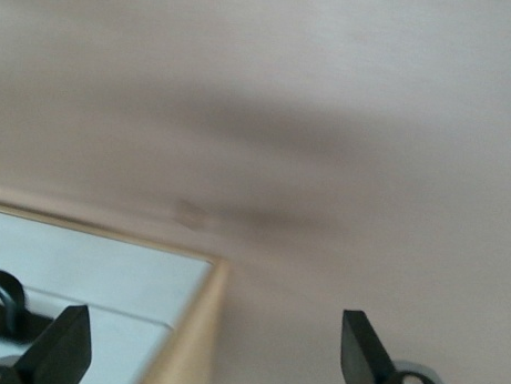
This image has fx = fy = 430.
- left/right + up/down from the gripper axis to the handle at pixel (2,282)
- The in-plane displacement from the gripper axis to the handle at pixel (2,282) amounts to 13.5cm to the left and 2.3cm down.
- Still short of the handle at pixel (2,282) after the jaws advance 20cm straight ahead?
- No.
